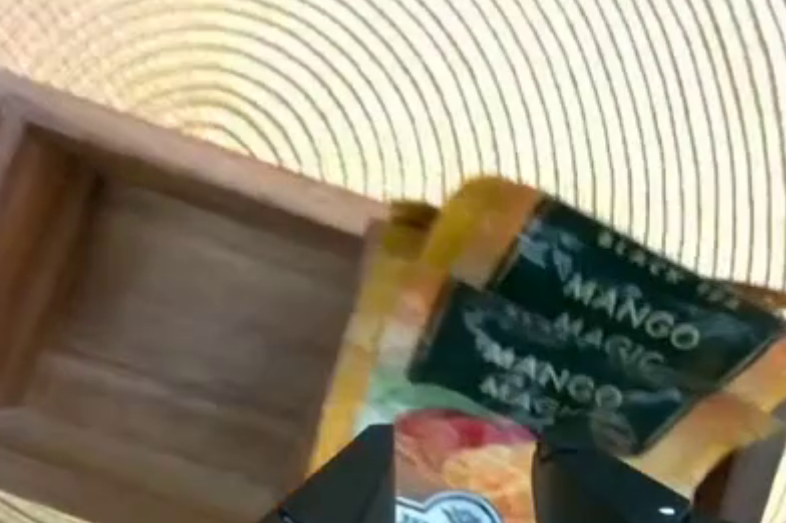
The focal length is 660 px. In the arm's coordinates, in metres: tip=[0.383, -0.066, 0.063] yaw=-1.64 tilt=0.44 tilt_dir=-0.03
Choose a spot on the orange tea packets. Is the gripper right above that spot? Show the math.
Orange tea packets: pixel (598, 335)
Where the gripper would land: (474, 456)
Error right in the picture ≈ 0.019 m
Error up in the picture ≈ 0.020 m
Picture right, in the arm's axes = (cos(yaw), sin(yaw)) = (cos(-1.64), sin(-1.64)) = (-0.069, -0.998)
Picture up, in the arm's axes = (-sin(yaw), cos(yaw)) = (0.998, -0.069)
Move = error right × picture right + error up × picture up = 0.019 × (-0.069, -0.998) + 0.020 × (0.998, -0.069) = (0.019, -0.020) m
Goal = tip + move = (0.383, -0.066) + (0.019, -0.020) = (0.402, -0.086) m
Length of the move = √(0.019² + (-0.020)²) = 0.028 m
Lined up (within 0.02 m)? 0.028 ≥ 0.02, so no
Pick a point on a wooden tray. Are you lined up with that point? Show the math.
Wooden tray: pixel (157, 293)
Where the gripper would land: (474, 456)
Error right in the picture ≈ -0.085 m
Error up in the picture ≈ 0.039 m
Picture right, in the arm's axes = (cos(yaw), sin(yaw)) = (cos(-1.64), sin(-1.64)) = (-0.069, -0.998)
Picture up, in the arm's axes = (-sin(yaw), cos(yaw)) = (0.998, -0.069)
Move = error right × picture right + error up × picture up = -0.085 × (-0.069, -0.998) + 0.039 × (0.998, -0.069) = (0.045, 0.082) m
Goal = tip + move = (0.383, -0.066) + (0.045, 0.082) = (0.428, 0.016) m
Length of the move = √(0.045² + 0.082²) = 0.094 m
Lined up (within 0.02 m)? 0.094 ≥ 0.02, so no
